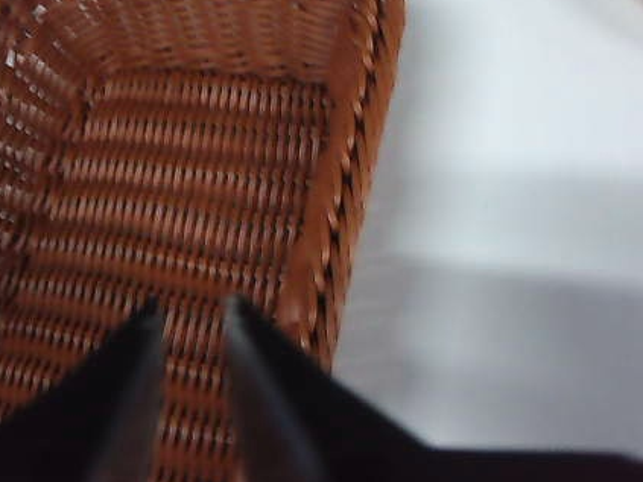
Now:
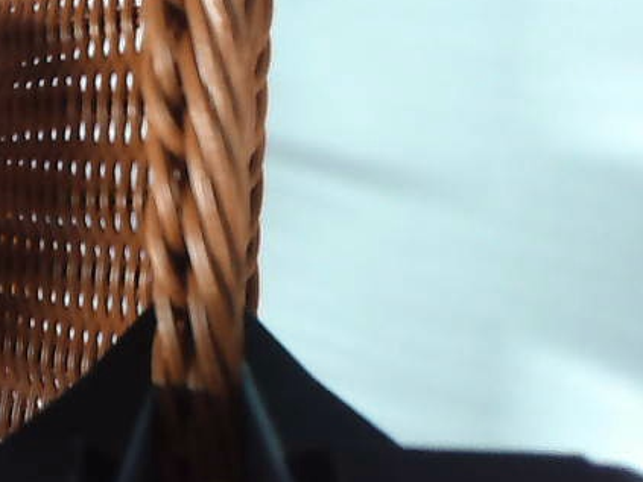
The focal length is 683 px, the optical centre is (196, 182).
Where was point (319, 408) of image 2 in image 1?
on the gripper
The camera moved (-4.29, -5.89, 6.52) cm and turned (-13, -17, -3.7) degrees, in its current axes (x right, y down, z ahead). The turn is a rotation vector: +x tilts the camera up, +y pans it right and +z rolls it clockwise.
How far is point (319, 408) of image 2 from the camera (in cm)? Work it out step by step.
Same point in image 1: it moves with the camera, so can't triangulate
Depth ≈ 8.8 cm
